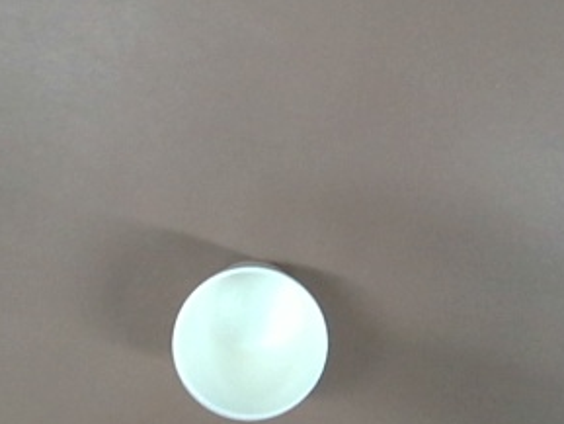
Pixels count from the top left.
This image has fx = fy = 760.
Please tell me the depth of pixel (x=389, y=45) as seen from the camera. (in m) About 0.447 m from the camera.
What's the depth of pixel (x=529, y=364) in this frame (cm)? Pixel (x=529, y=364) sits about 47.3 cm away.
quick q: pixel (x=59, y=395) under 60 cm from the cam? Yes
